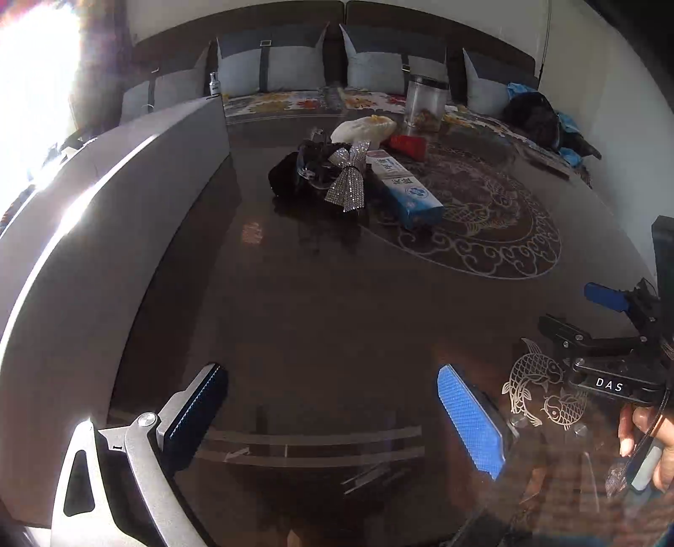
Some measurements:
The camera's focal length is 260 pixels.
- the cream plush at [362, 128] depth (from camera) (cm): 29
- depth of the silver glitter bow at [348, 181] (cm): 21
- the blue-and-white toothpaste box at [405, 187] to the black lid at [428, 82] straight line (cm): 35
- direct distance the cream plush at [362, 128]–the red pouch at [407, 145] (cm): 8
